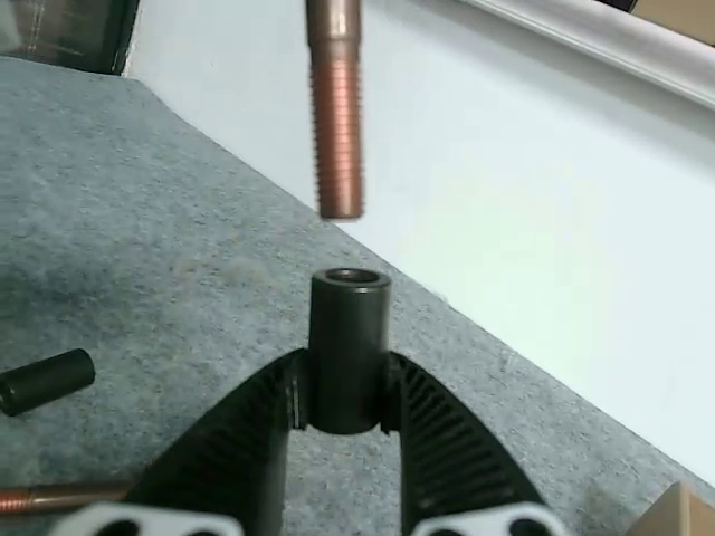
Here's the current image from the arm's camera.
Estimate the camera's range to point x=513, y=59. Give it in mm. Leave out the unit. 412
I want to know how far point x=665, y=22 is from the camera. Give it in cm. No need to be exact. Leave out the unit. 34
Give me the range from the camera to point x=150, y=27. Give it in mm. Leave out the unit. 612
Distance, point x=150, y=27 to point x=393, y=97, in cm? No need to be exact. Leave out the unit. 35
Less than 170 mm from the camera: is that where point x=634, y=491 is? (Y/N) N
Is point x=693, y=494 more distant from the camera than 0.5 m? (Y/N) N
